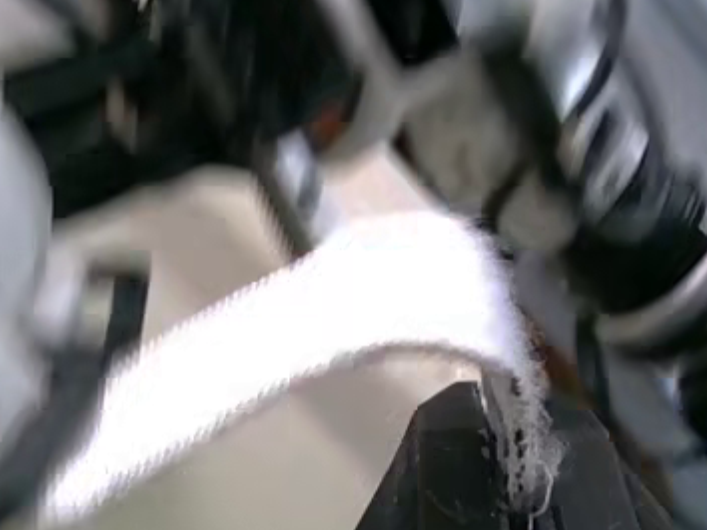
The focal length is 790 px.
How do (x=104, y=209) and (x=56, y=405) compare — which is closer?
(x=56, y=405)

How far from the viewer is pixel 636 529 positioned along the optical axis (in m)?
0.065

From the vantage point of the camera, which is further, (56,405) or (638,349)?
(638,349)

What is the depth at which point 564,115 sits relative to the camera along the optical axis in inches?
7.01

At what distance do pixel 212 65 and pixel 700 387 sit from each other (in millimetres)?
199

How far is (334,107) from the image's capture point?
0.535 ft

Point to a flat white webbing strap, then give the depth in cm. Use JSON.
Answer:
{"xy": [278, 359], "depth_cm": 7.0}

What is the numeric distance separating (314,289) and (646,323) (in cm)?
21.0

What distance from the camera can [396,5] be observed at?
14.3 cm

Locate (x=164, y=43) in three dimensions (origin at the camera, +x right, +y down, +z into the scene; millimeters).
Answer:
(-34, -40, 151)

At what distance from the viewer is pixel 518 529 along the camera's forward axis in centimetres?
6.7

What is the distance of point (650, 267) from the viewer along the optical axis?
0.795 feet

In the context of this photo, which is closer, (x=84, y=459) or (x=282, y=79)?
(x=84, y=459)

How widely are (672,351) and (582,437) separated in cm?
20.8

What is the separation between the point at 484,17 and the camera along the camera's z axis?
13.0 cm

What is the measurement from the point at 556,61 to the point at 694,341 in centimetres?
14.1

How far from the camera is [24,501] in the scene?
0.232 ft

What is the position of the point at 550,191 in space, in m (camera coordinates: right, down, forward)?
(0.055, -0.020, 0.218)
